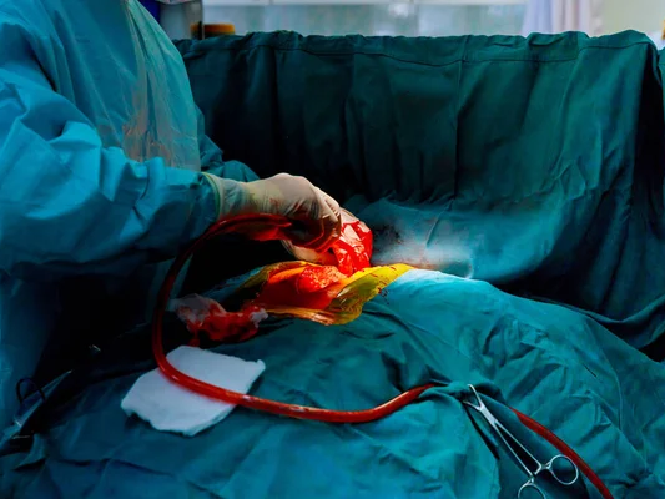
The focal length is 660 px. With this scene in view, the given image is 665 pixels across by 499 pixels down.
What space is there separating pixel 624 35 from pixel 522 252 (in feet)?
1.66

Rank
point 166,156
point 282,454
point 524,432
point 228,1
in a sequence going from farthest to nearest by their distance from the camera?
point 228,1
point 166,156
point 524,432
point 282,454

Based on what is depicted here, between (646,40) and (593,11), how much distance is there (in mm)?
1132

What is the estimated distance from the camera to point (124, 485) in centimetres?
73

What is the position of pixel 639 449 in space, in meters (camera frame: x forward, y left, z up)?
(1.06, -0.50, -0.33)

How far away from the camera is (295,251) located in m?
1.40

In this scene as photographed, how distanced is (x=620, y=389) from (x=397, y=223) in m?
0.64

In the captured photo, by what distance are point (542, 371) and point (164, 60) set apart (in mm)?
877

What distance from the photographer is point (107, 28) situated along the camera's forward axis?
3.23ft

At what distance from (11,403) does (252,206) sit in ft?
1.35

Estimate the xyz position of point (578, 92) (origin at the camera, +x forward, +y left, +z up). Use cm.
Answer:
(142, -54, 34)

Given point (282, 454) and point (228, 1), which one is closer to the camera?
point (282, 454)

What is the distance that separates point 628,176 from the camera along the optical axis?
1393mm

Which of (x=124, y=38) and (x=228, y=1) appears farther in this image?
(x=228, y=1)

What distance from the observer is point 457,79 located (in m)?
1.51

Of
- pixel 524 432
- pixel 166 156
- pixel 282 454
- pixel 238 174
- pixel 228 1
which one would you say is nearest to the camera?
pixel 282 454

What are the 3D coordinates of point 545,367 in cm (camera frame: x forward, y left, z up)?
(105, -34, -19)

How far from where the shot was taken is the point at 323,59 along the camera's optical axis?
1.59 m

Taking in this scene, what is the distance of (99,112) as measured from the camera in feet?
3.03

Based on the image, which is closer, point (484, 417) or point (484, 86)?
point (484, 417)

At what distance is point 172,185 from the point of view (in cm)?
81

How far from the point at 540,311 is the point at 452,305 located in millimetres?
181

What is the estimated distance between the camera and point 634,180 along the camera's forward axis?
1.42m
